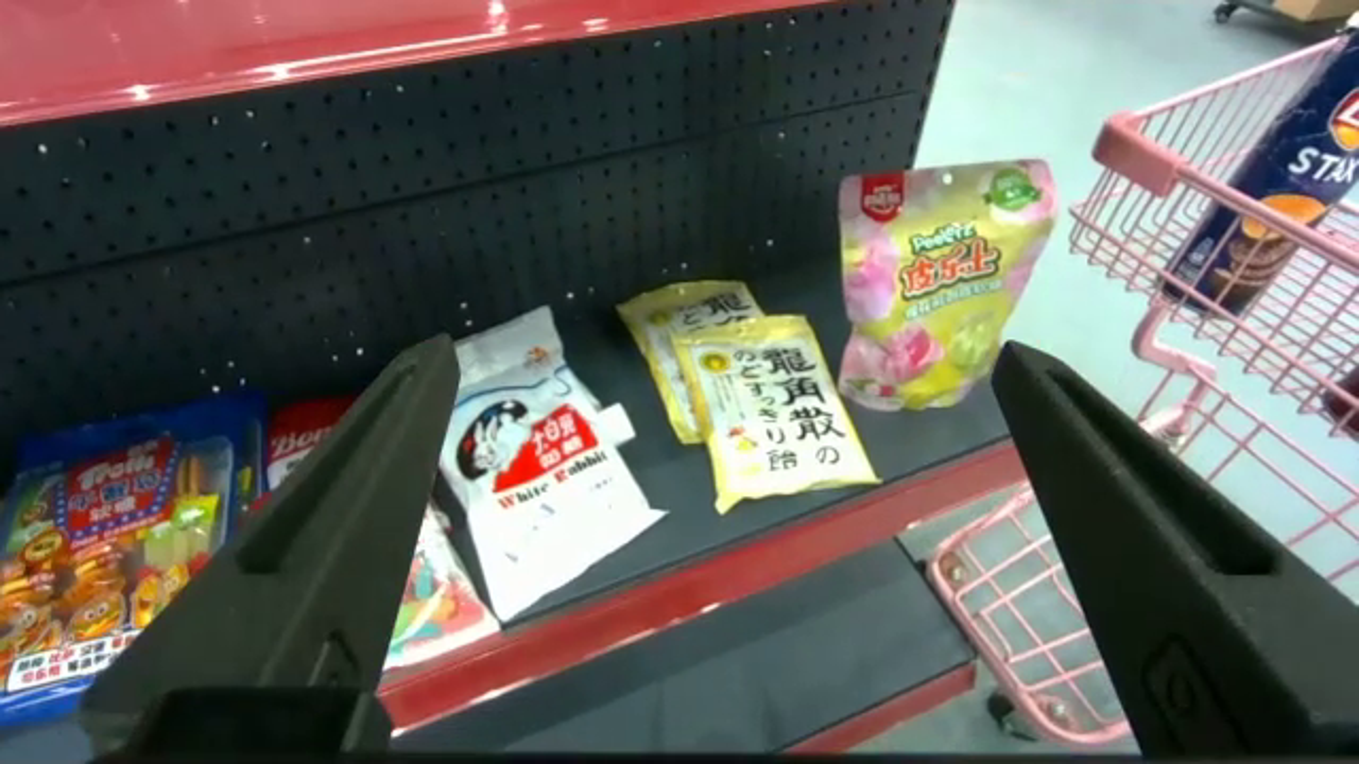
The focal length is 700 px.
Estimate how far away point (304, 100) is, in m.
0.470
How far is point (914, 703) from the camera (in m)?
0.870
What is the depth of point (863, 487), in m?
0.550
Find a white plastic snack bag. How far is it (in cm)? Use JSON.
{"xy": [531, 455], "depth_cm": 52.1}
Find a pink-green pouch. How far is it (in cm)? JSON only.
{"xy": [935, 255], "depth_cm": 52.8}
